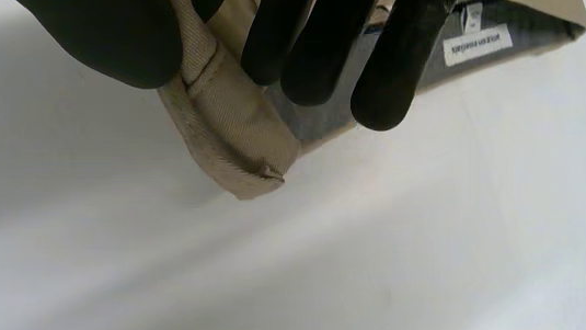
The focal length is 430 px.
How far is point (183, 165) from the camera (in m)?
0.201
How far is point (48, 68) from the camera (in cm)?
18.4
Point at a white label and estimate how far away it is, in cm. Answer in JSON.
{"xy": [472, 20], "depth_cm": 27.8}
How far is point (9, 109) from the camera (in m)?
0.177
